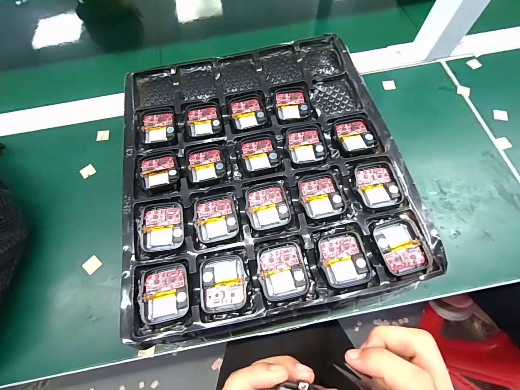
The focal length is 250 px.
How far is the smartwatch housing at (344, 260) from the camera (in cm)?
20.5
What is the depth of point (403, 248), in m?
0.202
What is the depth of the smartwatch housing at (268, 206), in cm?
22.5
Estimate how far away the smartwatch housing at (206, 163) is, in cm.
24.7
